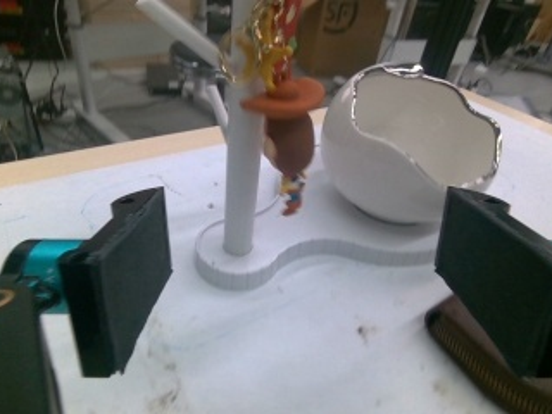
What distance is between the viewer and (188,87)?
2.043 meters

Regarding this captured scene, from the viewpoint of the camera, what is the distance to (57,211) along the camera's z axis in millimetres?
283

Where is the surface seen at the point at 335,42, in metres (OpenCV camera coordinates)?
(0.386, -1.069, 2.427)

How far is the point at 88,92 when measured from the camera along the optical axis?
1593 millimetres

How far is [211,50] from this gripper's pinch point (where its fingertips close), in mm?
106

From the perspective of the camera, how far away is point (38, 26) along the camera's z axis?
6.608 feet

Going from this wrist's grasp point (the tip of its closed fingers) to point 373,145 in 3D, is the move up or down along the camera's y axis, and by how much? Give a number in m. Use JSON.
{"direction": "up", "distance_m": 0.048}

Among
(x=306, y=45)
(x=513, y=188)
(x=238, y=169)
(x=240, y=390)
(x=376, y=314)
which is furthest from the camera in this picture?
(x=306, y=45)

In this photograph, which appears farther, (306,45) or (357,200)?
(306,45)

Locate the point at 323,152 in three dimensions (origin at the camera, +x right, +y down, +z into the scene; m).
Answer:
(0.037, -0.042, 0.293)

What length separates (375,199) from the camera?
0.880 feet

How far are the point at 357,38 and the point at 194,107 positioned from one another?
1263 millimetres

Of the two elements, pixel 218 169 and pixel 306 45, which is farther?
pixel 306 45

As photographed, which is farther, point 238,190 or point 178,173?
point 178,173

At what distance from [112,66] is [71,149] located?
0.885 m

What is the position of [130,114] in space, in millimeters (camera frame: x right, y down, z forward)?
(-683, -433, 1743)

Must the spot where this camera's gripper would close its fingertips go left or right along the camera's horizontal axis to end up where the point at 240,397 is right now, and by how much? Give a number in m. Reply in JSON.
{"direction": "left", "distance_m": 0.026}

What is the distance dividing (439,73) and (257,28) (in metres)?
1.379

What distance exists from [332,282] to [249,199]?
0.284 ft

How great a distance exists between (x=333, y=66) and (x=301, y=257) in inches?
98.24

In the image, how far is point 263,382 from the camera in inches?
7.79

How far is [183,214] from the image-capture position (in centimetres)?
29.8

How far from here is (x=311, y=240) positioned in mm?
273

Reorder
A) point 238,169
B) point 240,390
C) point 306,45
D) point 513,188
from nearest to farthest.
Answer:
point 240,390
point 238,169
point 513,188
point 306,45

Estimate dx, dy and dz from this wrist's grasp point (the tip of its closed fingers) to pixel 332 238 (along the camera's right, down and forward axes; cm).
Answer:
(3.3, 1.6, 16.3)

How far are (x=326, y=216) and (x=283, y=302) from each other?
0.085m

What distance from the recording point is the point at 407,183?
247mm
